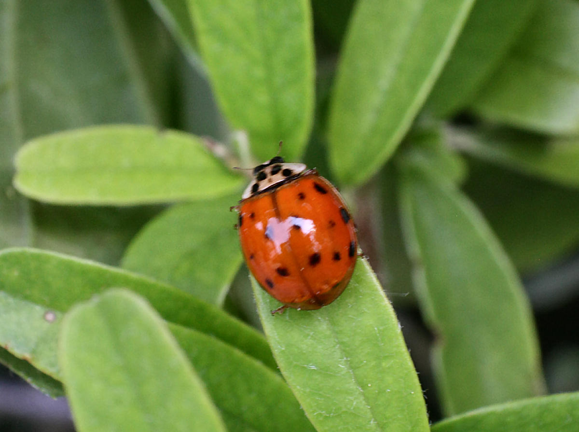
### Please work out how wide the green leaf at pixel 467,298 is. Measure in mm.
5 millimeters

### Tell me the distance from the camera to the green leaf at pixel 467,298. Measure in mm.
42 millimeters

